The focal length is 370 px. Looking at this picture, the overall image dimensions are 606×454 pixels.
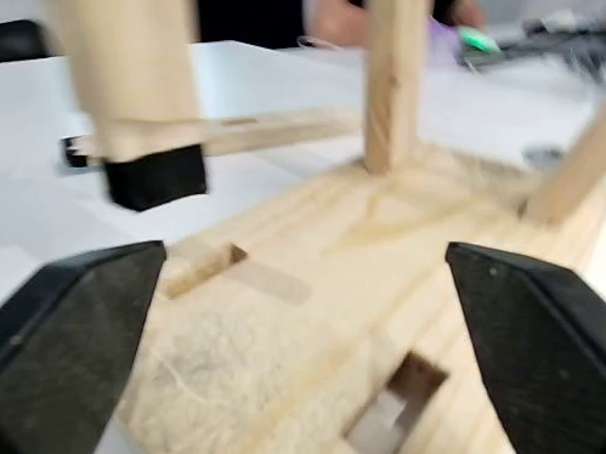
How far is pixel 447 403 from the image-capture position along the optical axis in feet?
0.351

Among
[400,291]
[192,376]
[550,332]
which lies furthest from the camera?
[400,291]

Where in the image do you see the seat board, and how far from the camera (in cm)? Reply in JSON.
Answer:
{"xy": [324, 319], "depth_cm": 13.1}

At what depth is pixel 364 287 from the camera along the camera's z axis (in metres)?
0.146

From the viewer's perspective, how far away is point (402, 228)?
185 mm

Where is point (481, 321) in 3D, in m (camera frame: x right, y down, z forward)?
(0.040, 0.021, 0.084)

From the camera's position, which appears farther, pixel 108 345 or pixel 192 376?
pixel 192 376

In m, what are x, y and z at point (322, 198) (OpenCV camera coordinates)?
(0.011, -0.016, 0.207)

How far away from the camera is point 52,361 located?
0.181 ft

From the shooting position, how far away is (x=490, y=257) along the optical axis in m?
0.081

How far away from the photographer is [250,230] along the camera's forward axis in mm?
176

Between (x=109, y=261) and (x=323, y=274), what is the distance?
0.093 m

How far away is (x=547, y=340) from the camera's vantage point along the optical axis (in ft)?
0.204

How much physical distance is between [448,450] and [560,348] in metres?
0.055

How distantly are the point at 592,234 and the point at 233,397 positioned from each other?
19.2cm

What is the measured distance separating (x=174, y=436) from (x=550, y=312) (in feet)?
0.304

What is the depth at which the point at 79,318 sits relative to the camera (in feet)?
0.203

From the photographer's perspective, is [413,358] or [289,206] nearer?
[413,358]
